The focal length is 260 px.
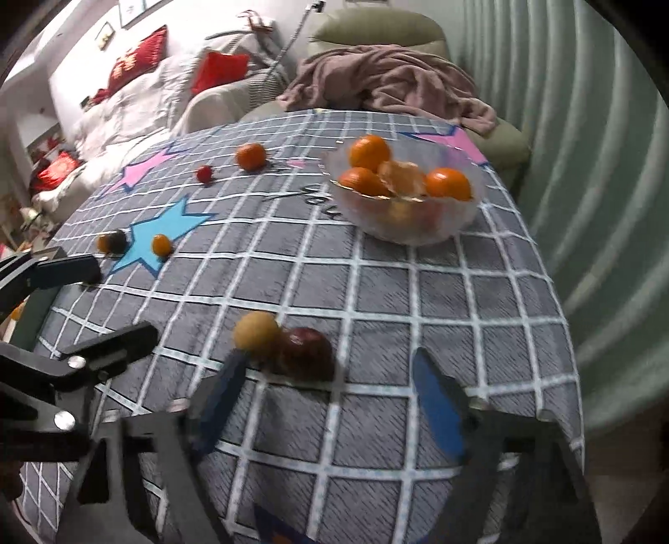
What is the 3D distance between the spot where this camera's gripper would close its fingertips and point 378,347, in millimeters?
26

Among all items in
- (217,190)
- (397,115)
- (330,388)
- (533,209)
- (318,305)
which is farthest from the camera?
(533,209)

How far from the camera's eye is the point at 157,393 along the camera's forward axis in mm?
120

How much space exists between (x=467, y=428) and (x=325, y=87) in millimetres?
883

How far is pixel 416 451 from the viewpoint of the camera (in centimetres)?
9.7

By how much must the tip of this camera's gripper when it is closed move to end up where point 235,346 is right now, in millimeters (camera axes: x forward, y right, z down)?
(9, -54, -2)

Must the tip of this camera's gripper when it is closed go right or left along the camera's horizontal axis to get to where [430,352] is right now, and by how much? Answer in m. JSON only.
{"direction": "right", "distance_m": 0.054}

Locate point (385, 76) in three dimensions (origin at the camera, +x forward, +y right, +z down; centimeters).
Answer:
(58.7, 17.8, -65.2)

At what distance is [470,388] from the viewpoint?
112 millimetres

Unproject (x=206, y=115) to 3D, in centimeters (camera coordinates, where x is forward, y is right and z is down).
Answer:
(70.2, -44.0, -61.6)

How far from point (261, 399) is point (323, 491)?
5.6 centimetres

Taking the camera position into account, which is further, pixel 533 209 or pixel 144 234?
pixel 533 209

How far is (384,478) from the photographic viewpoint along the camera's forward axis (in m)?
0.091

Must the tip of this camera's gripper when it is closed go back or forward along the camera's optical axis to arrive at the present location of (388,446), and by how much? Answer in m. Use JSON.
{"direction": "back", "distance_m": 0.029}

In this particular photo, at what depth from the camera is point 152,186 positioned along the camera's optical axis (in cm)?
30.6

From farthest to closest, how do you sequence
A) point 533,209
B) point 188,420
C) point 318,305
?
point 533,209 > point 318,305 > point 188,420

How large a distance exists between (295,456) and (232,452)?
0.106 feet

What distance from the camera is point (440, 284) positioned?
156 mm

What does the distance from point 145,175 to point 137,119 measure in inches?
65.89

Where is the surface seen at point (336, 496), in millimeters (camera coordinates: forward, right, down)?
(87, 4, 94)

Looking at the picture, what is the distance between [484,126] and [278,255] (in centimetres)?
74.7

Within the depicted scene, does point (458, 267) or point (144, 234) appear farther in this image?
point (144, 234)

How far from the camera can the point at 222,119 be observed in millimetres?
719

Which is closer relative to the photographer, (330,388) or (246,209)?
(330,388)

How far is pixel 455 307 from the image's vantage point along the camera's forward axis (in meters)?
0.144

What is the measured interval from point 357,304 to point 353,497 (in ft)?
0.348

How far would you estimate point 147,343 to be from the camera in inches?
3.90
